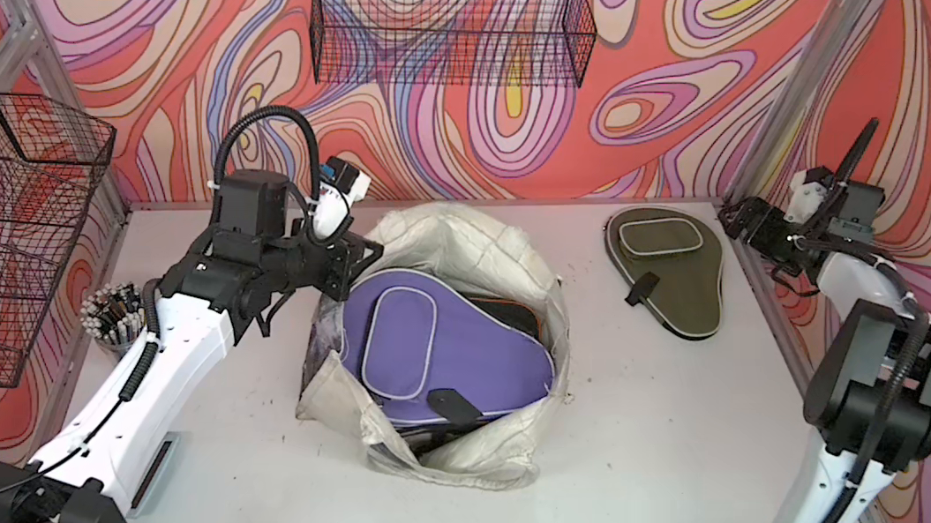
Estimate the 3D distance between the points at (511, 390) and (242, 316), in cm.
37.1
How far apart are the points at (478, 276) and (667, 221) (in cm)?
50.5
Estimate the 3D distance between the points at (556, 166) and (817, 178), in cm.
41.8
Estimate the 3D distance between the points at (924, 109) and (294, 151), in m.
0.926
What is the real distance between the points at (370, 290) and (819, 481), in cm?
51.6
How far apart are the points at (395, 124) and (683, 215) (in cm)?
55.5
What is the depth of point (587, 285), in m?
1.110
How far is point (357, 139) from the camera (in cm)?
115.6
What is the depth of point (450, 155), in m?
1.189
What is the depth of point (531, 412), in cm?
73.3
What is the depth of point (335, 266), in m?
0.699
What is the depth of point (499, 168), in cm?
121.0
